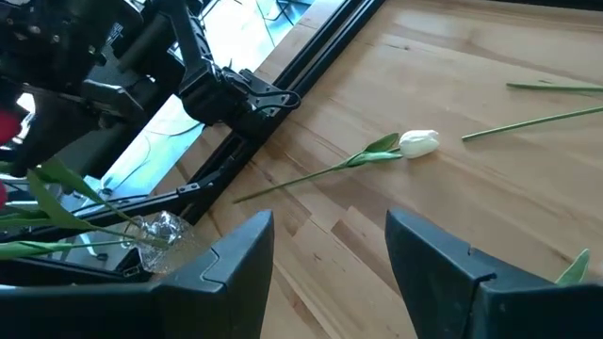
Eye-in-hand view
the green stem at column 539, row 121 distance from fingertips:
14 in
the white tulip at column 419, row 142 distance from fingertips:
12 in
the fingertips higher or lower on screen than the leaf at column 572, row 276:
higher
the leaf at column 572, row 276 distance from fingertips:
11 in
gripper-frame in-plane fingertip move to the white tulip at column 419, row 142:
right 5 in; down 2 in
